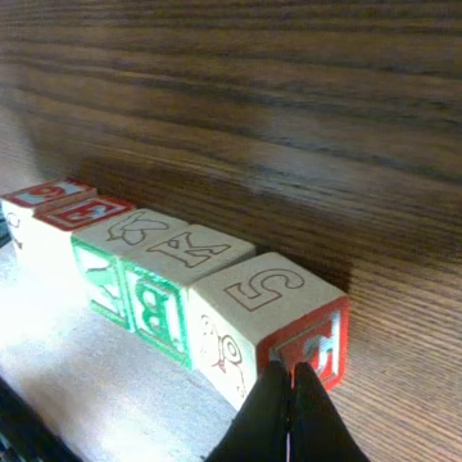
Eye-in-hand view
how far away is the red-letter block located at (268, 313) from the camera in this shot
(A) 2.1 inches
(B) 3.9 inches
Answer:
B
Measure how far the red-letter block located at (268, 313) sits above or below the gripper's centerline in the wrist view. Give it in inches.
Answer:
0.5 inches up
